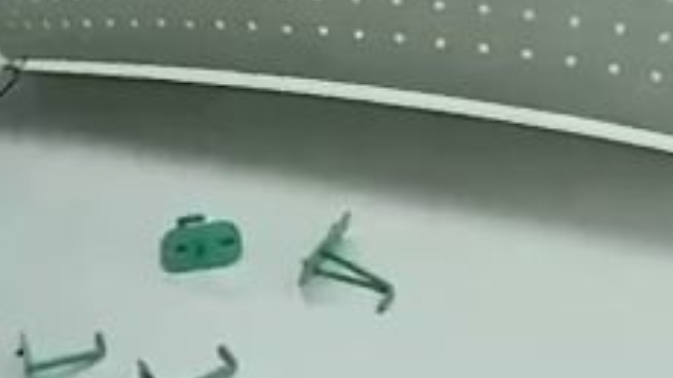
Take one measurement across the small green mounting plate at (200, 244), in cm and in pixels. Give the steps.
Physical size ≈ 4.4 cm
Edges: (162, 243), (241, 243)
Apparent size = 241 - 162 = 79 px
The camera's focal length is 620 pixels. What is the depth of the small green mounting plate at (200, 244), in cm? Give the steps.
Depth = focal length × physical size / apparent size = 620 × 4.4 / 79 = 34.5 cm
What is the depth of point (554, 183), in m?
0.33
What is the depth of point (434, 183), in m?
0.34
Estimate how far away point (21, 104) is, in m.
0.48
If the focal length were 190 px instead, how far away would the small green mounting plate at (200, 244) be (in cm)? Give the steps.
Depth = focal length × physical size / apparent size = 190 × 4.4 / 79 = 10.6 cm
